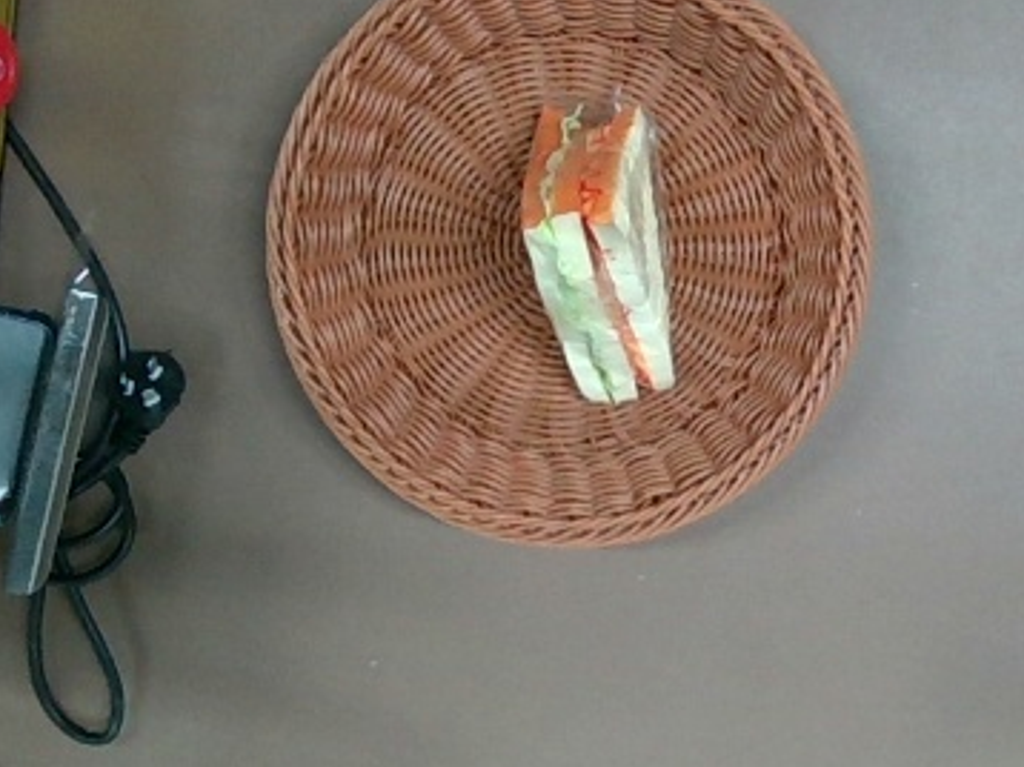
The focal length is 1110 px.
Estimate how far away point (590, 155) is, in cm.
50.3
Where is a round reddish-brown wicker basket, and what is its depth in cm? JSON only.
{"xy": [424, 353], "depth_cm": 58.2}
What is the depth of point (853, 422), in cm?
60.2
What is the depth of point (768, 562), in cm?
61.3
